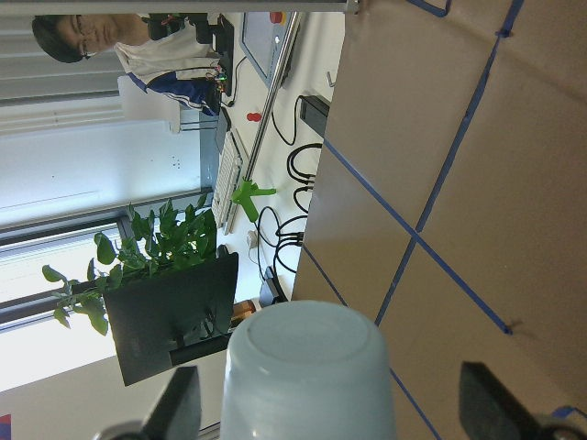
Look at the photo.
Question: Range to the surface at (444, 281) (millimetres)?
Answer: roughly 522 millimetres

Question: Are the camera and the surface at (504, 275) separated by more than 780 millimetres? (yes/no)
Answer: no

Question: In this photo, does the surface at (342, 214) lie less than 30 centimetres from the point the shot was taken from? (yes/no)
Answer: no

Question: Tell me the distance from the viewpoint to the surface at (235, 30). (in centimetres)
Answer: roughly 109.8 centimetres

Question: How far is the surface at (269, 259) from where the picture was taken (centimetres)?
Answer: roughly 122.7 centimetres

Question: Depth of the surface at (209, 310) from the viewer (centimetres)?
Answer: roughly 113.0 centimetres

